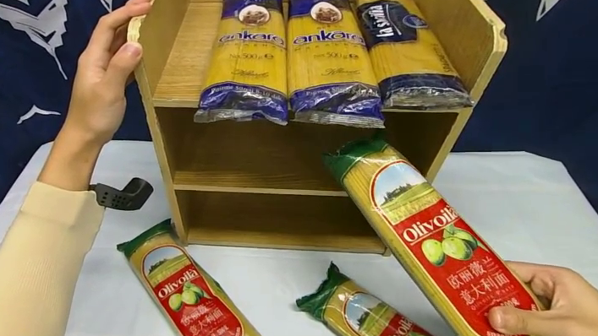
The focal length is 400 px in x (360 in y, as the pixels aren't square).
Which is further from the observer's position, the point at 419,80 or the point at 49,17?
the point at 49,17

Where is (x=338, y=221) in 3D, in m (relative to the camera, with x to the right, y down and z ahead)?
(0.060, 0.094, 0.661)

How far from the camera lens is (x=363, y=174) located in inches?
16.35

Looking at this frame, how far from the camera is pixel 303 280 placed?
59.4cm

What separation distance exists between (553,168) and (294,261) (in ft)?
1.741

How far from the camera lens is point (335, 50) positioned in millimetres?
416

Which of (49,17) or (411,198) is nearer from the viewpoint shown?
(411,198)

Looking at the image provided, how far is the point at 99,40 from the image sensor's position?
0.336 m

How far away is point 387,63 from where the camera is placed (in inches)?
16.07

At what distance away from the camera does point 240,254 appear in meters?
0.618

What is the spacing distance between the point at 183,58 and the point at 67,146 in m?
0.173

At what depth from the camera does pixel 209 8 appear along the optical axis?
533mm

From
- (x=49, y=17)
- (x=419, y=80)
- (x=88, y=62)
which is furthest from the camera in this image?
(x=49, y=17)

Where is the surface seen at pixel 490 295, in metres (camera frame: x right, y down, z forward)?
(0.168, 0.126, 0.396)

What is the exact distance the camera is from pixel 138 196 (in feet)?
1.292

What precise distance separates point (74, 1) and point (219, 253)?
0.461m

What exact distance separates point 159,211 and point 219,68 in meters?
0.366

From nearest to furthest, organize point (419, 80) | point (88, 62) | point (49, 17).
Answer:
point (88, 62), point (419, 80), point (49, 17)

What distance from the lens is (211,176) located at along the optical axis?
1.674 ft

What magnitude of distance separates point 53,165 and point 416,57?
14.30 inches

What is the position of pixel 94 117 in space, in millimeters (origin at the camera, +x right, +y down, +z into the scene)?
(-182, -50, 337)

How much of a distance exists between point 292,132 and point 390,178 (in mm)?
224
